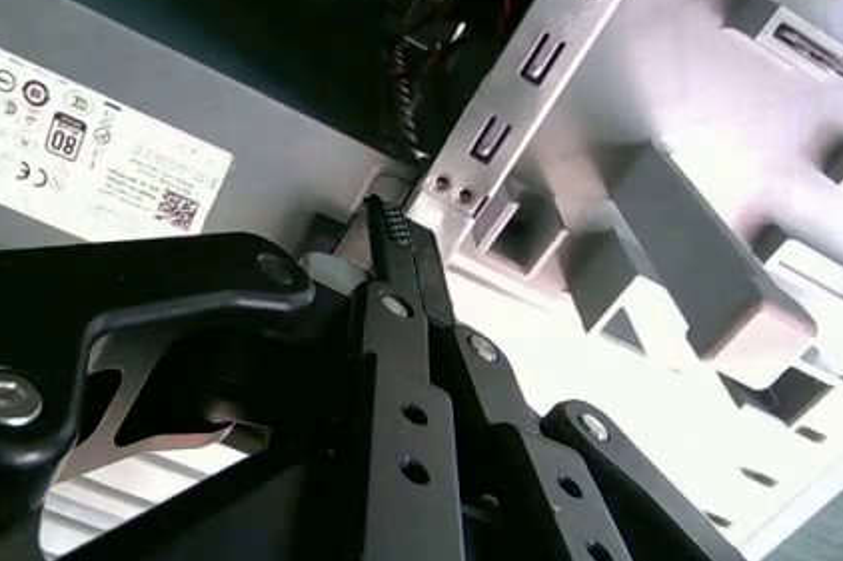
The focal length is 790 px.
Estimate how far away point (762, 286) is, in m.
0.249
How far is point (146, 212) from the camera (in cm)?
21.9
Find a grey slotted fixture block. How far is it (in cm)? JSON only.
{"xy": [752, 330], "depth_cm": 24.5}
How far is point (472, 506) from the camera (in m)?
0.101
